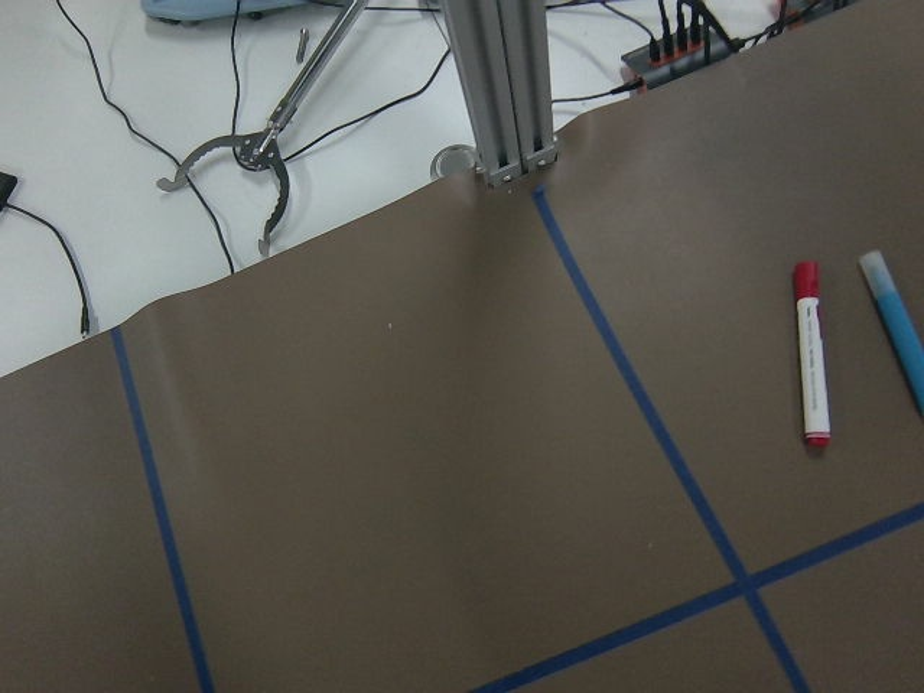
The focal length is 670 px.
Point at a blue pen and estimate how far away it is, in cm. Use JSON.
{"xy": [903, 335], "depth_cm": 49.1}
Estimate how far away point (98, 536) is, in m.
0.562
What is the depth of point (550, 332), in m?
0.548
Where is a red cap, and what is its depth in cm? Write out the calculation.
Position in the image: (806, 270)
Edge pixels: (805, 261), (807, 296)
Apparent size = √((807 - 805)² + (296 - 261)²) = 35 px
Physical size ≈ 2.7 cm
Distance from the camera = focal length · physical size / apparent size = 670 · 2.7 / 35 = 51.7 cm
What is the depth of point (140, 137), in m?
0.812
